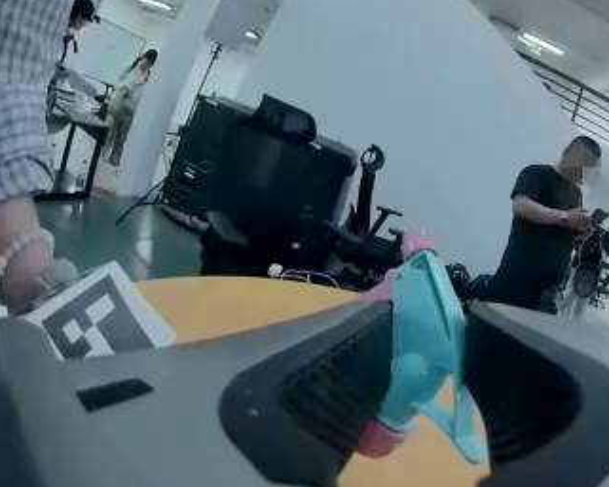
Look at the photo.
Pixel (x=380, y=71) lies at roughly 2.42 metres from the camera.
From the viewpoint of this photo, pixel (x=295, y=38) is 2.56 metres away.
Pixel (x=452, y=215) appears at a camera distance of 2.61 metres.
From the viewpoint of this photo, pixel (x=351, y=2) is 2.33 metres away.
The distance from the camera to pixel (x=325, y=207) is 2.18 metres.
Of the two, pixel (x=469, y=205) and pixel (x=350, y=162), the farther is pixel (x=469, y=205).
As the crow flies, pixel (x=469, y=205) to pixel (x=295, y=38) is 2.53 metres.
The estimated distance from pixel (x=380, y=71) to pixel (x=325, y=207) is 1.52 metres.
